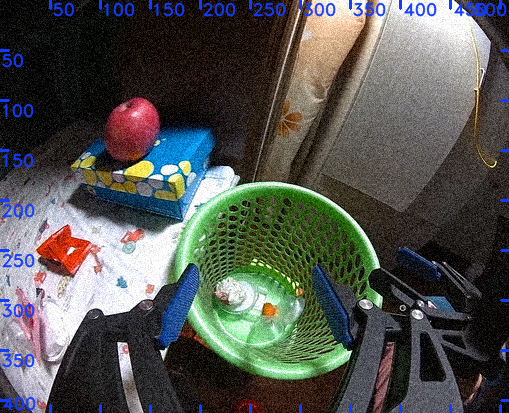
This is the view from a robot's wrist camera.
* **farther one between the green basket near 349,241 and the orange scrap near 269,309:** The orange scrap
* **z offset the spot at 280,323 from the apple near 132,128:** 18.1 cm
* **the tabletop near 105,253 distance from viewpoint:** 22.3 cm
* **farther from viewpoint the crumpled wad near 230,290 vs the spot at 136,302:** The crumpled wad near 230,290
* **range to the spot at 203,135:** 28.9 cm
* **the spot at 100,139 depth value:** 26.4 cm
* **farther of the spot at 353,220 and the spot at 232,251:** The spot at 232,251
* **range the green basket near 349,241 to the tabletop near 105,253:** 37.7 cm
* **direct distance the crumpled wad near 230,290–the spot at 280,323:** 13.3 cm
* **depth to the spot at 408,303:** 8.9 cm
